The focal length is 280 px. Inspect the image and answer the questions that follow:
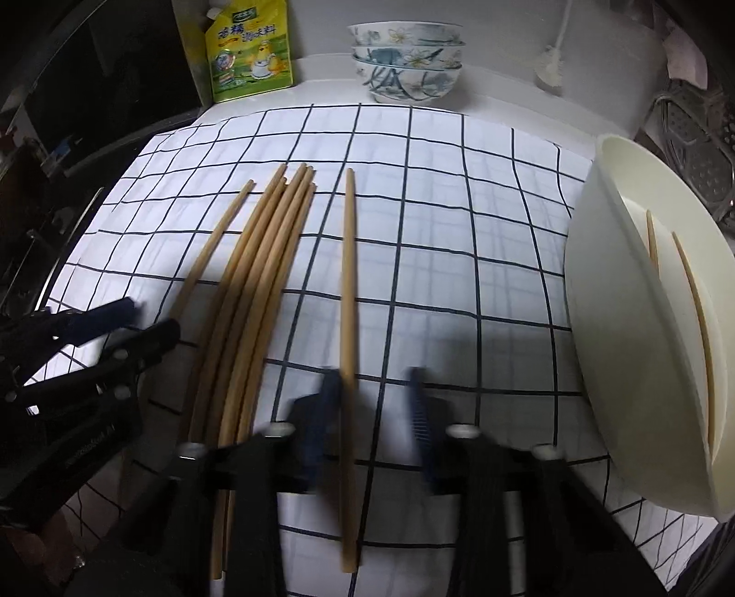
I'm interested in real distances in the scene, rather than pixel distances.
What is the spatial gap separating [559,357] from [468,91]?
1.201 feet

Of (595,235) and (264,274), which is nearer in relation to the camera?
(595,235)

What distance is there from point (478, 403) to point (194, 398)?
0.464 feet

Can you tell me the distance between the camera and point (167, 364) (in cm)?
12.7

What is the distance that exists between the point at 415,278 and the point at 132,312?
0.607 feet

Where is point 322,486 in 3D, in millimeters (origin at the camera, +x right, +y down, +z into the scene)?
(-20, 75, 105)

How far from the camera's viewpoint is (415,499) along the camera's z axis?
103 mm

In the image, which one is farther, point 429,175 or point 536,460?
point 429,175

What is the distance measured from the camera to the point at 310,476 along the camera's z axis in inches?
2.58

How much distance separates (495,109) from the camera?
26.4 centimetres

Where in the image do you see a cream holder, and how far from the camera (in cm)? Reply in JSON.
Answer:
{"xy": [611, 322], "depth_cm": 8.8}

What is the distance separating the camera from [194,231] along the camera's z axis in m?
0.168

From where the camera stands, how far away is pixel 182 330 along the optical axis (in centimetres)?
13.6

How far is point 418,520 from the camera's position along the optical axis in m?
0.099

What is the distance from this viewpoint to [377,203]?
0.571ft

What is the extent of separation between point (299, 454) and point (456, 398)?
0.080 m

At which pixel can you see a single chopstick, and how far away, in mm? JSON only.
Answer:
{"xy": [349, 257], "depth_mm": 154}

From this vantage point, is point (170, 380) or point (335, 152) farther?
point (335, 152)

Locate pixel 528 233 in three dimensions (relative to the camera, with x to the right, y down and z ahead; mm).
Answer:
(110, -55, 168)
